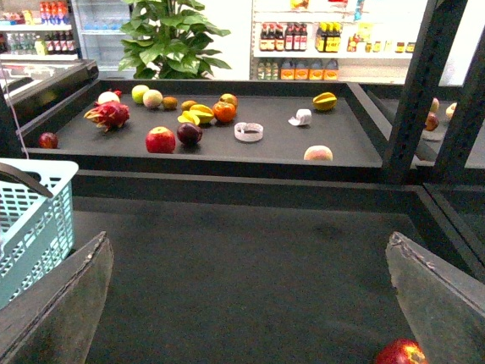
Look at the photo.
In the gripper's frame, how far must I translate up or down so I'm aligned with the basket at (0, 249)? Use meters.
0.234 m down.

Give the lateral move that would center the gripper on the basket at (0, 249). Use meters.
0.279 m left.

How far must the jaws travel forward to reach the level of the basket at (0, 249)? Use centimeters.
About 23.5 cm.

